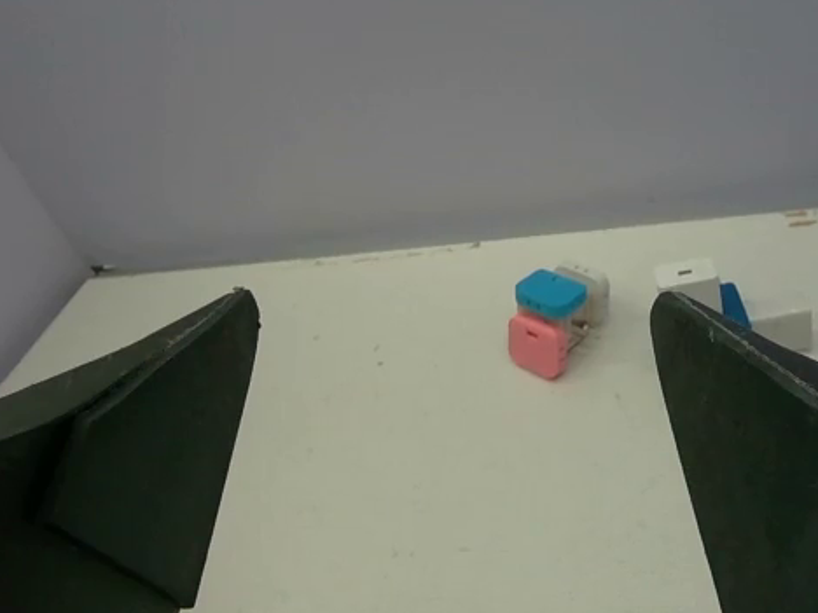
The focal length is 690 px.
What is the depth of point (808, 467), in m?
0.083
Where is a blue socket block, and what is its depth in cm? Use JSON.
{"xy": [547, 294], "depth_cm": 69.8}
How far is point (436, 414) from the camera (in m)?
0.711
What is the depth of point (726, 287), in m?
0.673
